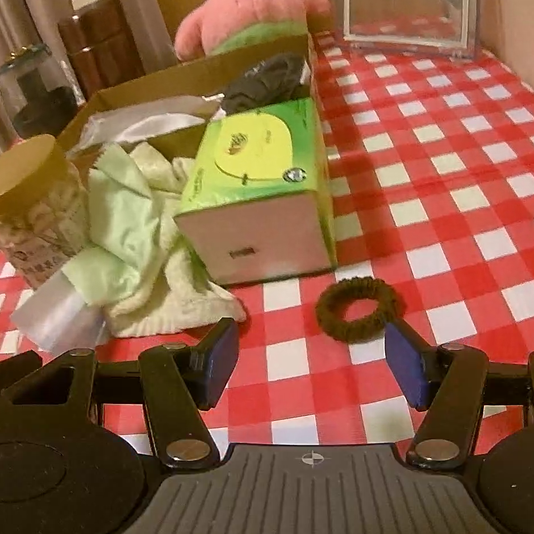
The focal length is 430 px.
the dark brown scrunchie grasp width: 52 mm
dist the Patrick plush at (245, 11) to the dark brown scrunchie at (342, 293): 432 mm
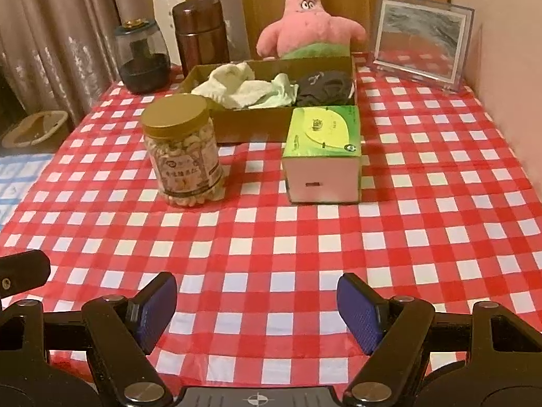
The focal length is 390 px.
the nut jar at (179, 134) grasp width: 92 mm
dist the pink star plush at (305, 24) to the nut jar at (179, 134): 418 mm
